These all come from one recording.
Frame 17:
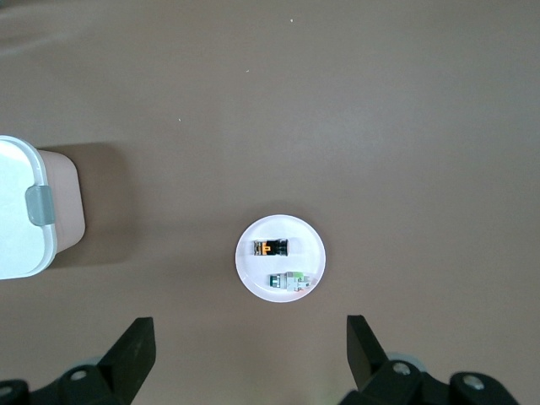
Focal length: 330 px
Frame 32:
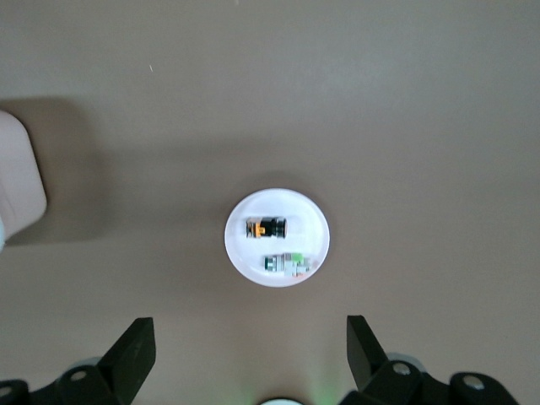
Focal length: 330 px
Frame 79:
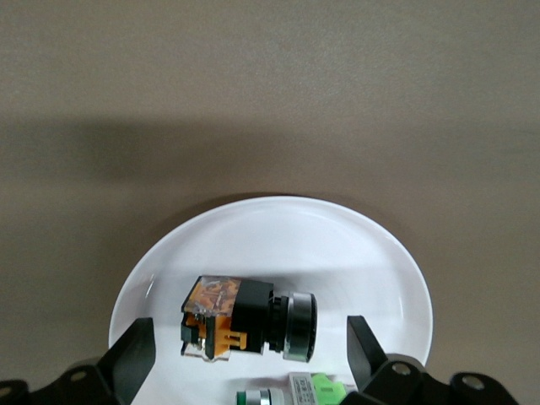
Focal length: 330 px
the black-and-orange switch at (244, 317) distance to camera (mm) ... 156
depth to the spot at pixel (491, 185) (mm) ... 191
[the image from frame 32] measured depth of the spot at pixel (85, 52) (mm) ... 513
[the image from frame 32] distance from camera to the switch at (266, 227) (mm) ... 552
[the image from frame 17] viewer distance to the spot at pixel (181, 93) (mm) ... 656
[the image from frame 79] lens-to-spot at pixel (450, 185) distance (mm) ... 189
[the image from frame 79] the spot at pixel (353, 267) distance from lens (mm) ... 193
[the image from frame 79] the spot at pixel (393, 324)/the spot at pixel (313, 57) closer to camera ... spot at pixel (313, 57)
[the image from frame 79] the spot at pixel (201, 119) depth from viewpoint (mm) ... 166
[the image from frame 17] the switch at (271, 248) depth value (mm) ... 647
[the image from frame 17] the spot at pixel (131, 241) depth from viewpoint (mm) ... 694
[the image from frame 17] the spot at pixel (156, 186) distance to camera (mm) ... 679
